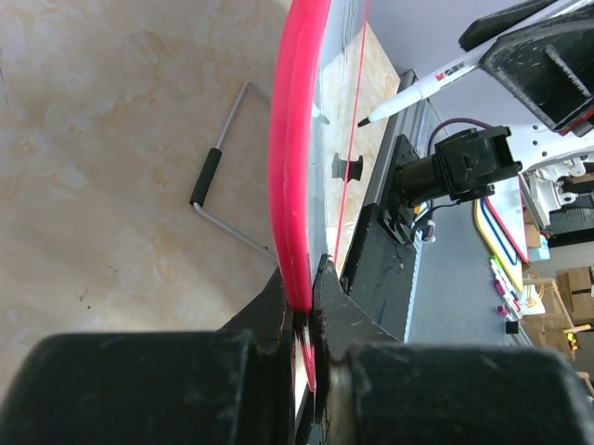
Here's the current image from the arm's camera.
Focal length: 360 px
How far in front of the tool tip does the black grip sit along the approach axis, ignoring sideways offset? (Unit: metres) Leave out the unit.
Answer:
0.138
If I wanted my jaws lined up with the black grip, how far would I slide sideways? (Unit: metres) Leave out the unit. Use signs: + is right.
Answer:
-0.076
